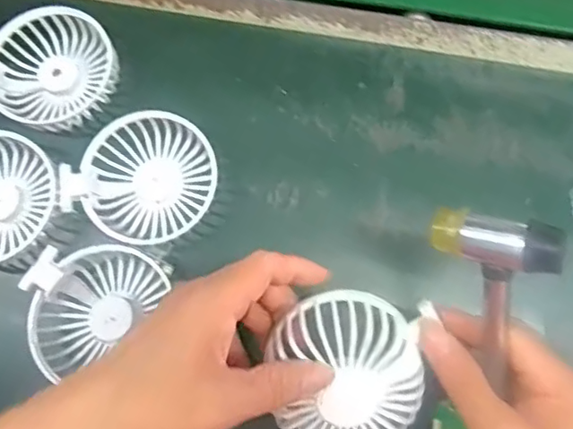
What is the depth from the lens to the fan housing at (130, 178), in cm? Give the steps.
Opposite edges: (62, 180), (218, 180)
Physical span parallel to the image plane ~ 10.8 cm
Span in the image = 218 - 62 = 156 px
Focal length ~ 570 px
Distance = focal length * physical span / span in the image = 570 * 10.8 / 156 = 39.5 cm
